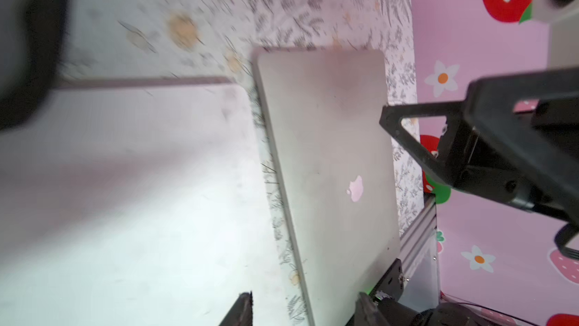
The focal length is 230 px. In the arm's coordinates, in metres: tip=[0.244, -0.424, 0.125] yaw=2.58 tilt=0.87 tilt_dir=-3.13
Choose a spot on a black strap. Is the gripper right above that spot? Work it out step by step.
Black strap: pixel (571, 229)
Going straight down, the gripper lands at: (205, 238)
Offset right in the picture ≈ 0.086 m
Offset up in the picture ≈ 0.025 m
Picture right, in the arm's axes = (cos(yaw), sin(yaw)) = (cos(2.58), sin(2.58)) = (-0.846, 0.533)
Picture up, in the arm's axes = (-sin(yaw), cos(yaw)) = (-0.533, -0.846)
Move = offset right · picture right + offset up · picture up = 0.086 · (-0.846, 0.533) + 0.025 · (-0.533, -0.846) = (-0.086, 0.025) m
New position = tip + move = (0.244, -0.424) + (-0.086, 0.025) = (0.158, -0.399) m
Distance to move = √((-0.086)² + 0.025²) = 0.090 m
Lined up (within 0.02 m)? 0.090 ≥ 0.02, so no
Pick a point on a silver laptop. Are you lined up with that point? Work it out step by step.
Silver laptop: pixel (324, 92)
Going straight down, the gripper lands at: (205, 238)
Offset right in the picture ≈ 0.128 m
Offset up in the picture ≈ 0.121 m
Picture right, in the arm's axes = (cos(yaw), sin(yaw)) = (cos(2.58), sin(2.58)) = (-0.846, 0.533)
Picture up, in the arm's axes = (-sin(yaw), cos(yaw)) = (-0.533, -0.846)
Move = offset right · picture right + offset up · picture up = 0.128 · (-0.846, 0.533) + 0.121 · (-0.533, -0.846) = (-0.173, -0.034) m
New position = tip + move = (0.244, -0.424) + (-0.173, -0.034) = (0.071, -0.458) m
Distance to move = √((-0.173)² + (-0.034)²) = 0.176 m
Lined up (within 0.02 m)? 0.176 ≥ 0.02, so no
